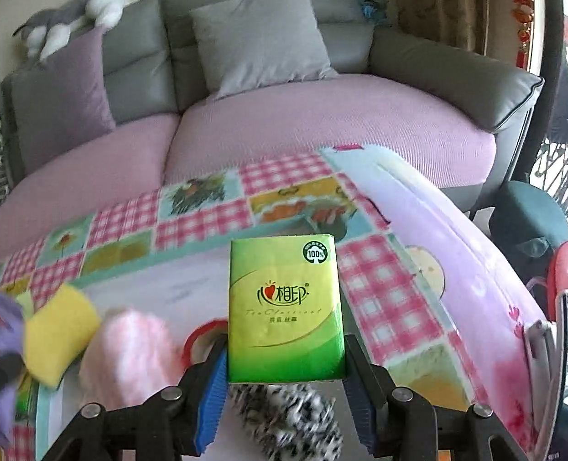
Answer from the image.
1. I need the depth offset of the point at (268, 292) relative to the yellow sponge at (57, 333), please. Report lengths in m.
About -0.074 m
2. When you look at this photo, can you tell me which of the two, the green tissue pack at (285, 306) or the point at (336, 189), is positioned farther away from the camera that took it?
The point at (336, 189)
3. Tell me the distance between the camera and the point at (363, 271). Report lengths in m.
About 0.253 m
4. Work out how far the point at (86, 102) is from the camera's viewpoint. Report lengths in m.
About 0.652 m
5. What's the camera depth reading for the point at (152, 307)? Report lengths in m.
About 0.250 m
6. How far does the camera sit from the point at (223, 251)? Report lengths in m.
About 0.277 m
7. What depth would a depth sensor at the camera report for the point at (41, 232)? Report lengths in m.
About 0.411 m
